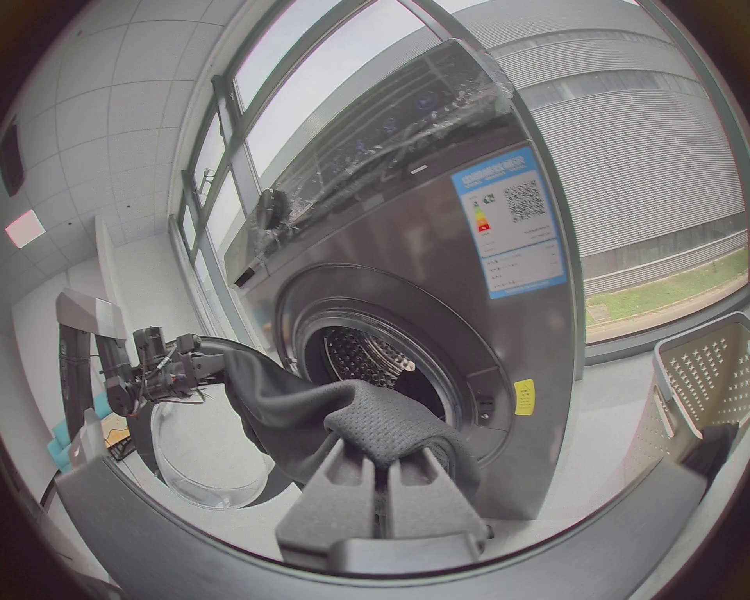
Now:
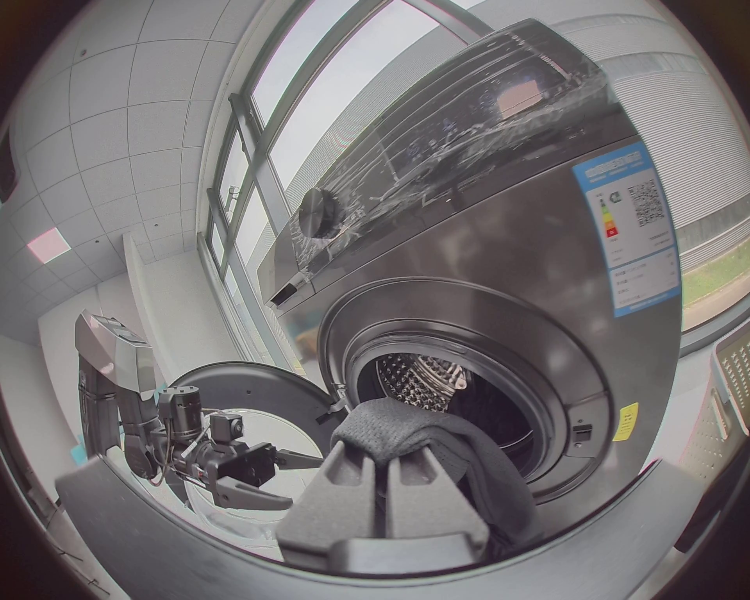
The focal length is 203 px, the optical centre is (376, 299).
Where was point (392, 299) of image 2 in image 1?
[325, 281]
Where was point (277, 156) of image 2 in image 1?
[253, 142]
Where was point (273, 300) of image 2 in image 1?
[236, 283]
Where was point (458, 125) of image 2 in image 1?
[366, 145]
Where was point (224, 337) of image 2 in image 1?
[191, 320]
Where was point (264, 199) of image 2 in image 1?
[237, 184]
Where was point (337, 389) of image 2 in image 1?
[290, 363]
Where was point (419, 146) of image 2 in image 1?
[339, 161]
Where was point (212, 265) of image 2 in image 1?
[182, 248]
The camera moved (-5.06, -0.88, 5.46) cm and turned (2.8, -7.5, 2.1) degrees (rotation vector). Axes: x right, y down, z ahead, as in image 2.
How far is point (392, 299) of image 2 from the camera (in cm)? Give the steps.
In image 1: (325, 281)
Lens distortion: small
With the camera's turn undone = (325, 281) rotated by (-2.8, 7.5, -2.1) degrees = (352, 293)
Disparity in x = 352 - 392 = -40 px
Pixels from centre = 352 - 376 = -24 px
Depth = (focal length * move right - pixels from centre * move ahead) / disparity = (203 * (-5.06) - (-24) * 5.46) / (-40) = (-1027.18 - (-131.04)) / (-40) = -896.14 / (-40) = 22.4 cm
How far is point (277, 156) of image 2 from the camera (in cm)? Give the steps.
In image 1: (253, 142)
Lens distortion: too large to triangulate
Depth ≈ 126.6 cm
